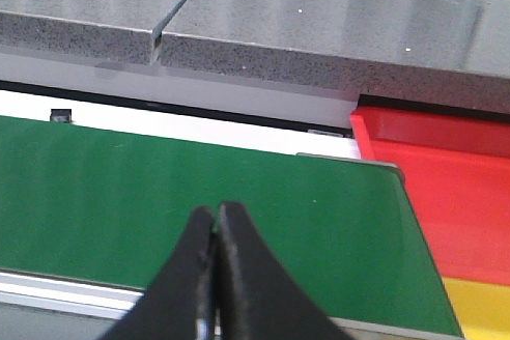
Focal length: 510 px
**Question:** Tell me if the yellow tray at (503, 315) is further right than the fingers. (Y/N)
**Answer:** Y

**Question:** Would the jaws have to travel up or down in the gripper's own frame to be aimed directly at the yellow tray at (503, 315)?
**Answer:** down

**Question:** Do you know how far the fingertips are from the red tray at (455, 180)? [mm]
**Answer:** roughly 443 millimeters

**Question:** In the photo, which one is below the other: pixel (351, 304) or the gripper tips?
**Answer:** pixel (351, 304)

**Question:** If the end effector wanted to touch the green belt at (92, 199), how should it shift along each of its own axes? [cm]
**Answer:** left 7.8 centimeters / down 9.1 centimeters / forward 17.1 centimeters

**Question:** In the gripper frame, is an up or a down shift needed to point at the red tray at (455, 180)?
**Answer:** down

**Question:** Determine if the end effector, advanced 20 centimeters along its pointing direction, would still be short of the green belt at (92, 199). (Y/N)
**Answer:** N

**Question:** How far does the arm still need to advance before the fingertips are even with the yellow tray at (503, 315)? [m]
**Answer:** roughly 0.164 meters

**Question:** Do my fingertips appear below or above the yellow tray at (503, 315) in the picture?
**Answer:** above

